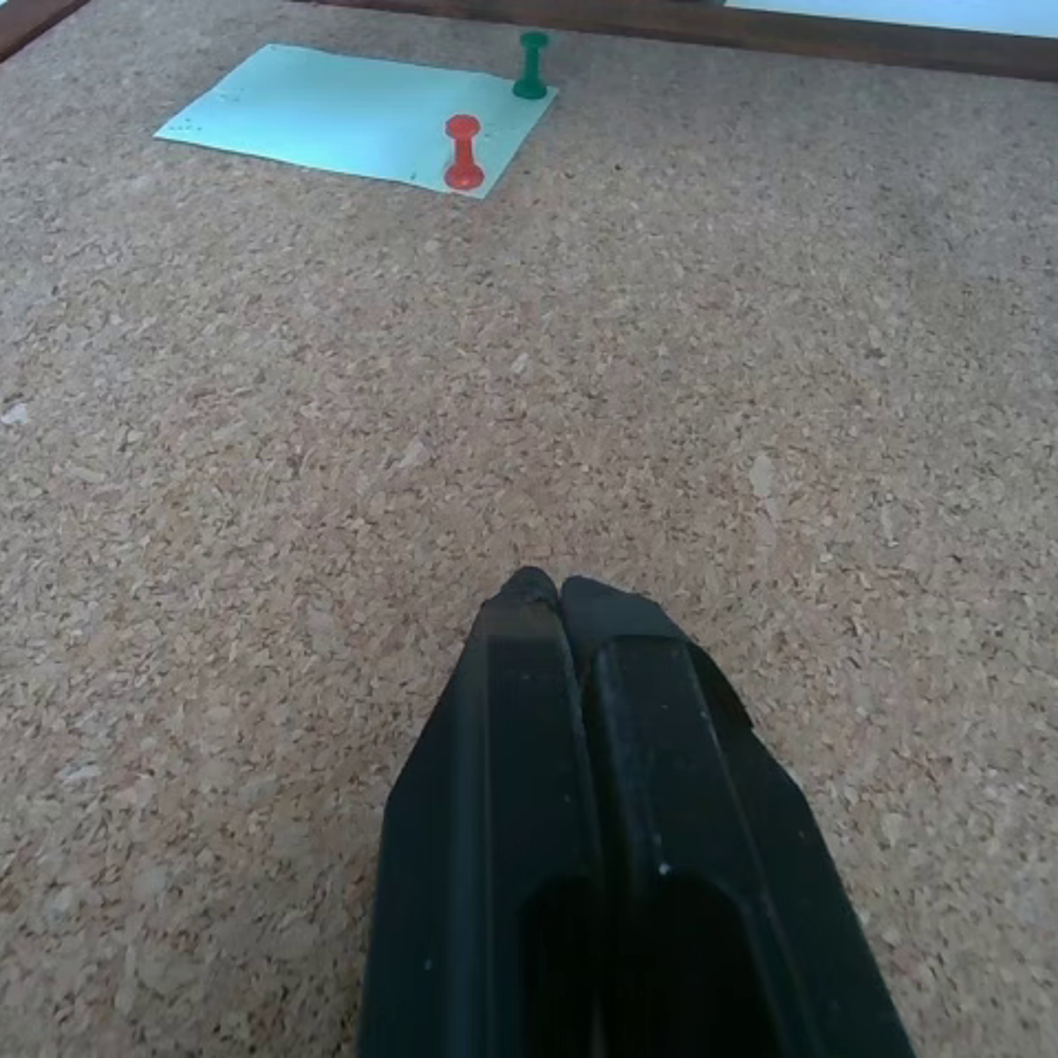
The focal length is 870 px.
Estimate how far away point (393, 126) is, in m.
0.187
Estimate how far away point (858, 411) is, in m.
0.131
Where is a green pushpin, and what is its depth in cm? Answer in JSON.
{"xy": [534, 60], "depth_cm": 19.1}
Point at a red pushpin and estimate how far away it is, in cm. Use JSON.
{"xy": [461, 150], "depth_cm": 16.7}
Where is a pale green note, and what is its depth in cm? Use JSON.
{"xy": [358, 124], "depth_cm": 18.8}
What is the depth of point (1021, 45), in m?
0.205
